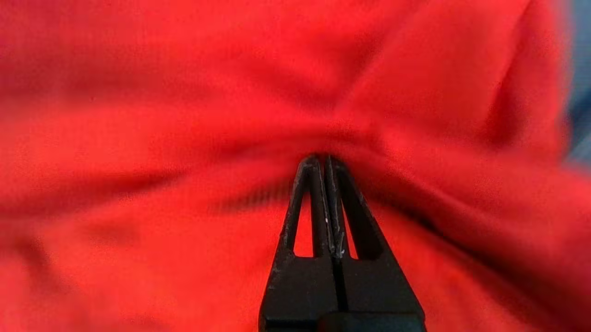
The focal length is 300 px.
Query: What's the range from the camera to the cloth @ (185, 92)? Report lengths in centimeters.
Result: I'd say 11.4 centimeters.
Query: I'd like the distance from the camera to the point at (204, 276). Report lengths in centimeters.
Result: Around 13.3 centimeters.
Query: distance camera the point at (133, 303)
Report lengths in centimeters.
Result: The point at (133, 303) sits about 13.4 centimeters away.
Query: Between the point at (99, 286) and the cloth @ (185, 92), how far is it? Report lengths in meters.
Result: It's about 0.097 meters.
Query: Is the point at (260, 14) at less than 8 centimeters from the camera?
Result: No
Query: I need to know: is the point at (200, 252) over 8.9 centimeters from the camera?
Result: Yes
